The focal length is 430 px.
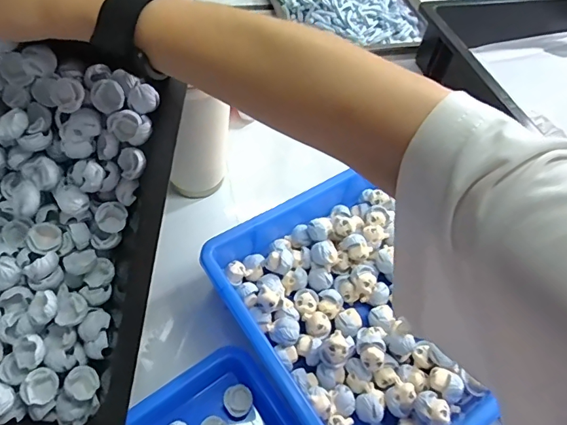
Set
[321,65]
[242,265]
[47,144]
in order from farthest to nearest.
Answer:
1. [242,265]
2. [47,144]
3. [321,65]

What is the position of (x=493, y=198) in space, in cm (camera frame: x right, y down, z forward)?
(7.8, -0.6, 17.0)

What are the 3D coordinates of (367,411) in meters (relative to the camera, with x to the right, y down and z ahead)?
(0.068, 0.163, 0.380)

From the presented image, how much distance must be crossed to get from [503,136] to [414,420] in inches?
11.30

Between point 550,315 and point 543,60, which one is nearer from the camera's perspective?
point 550,315

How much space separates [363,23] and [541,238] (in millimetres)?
644

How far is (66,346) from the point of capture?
12.63 inches

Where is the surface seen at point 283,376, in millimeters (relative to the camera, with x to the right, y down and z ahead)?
(-2, 130, 359)

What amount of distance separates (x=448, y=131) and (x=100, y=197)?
0.269 metres

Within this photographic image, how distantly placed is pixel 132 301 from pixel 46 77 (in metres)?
0.176

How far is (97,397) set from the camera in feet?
1.070

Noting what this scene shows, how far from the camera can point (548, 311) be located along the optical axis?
164 millimetres

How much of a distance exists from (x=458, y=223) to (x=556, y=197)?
0.034m

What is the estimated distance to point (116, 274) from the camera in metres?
0.341

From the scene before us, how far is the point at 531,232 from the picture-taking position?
0.164 meters

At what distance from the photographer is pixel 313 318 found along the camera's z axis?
414 millimetres

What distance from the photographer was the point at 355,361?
39.9 centimetres

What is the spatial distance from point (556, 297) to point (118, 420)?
286mm

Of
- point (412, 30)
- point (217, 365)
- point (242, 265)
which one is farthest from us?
point (412, 30)

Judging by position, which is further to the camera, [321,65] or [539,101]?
[539,101]

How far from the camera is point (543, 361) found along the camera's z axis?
0.587ft

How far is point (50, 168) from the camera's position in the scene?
0.997 feet

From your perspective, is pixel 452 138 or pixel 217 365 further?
pixel 217 365
